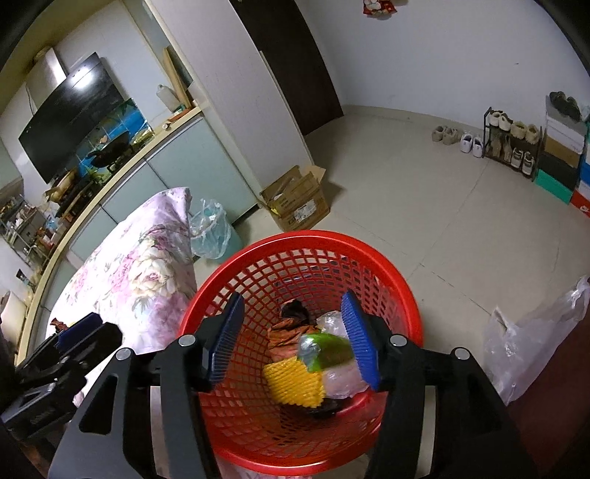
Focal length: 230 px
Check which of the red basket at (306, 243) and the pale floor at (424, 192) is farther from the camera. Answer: the pale floor
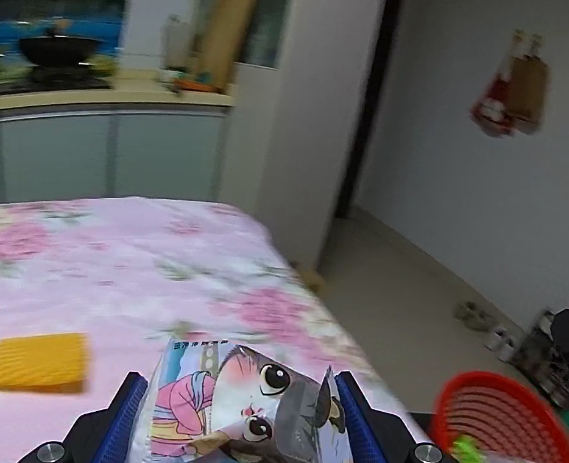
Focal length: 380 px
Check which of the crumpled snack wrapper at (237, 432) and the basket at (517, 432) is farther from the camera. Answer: the basket
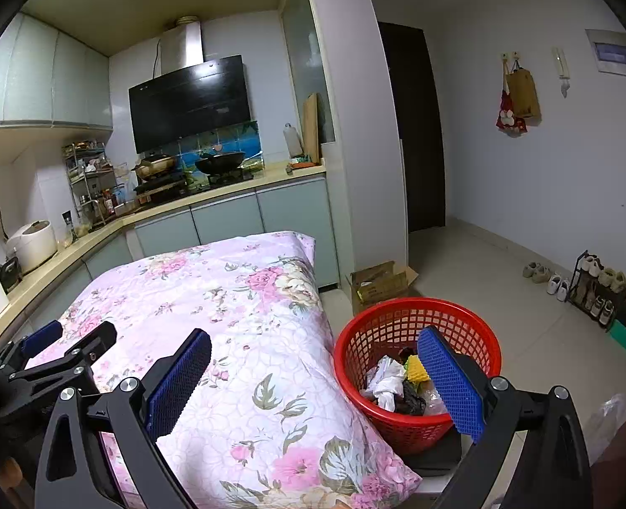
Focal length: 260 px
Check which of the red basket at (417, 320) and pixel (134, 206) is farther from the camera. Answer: pixel (134, 206)
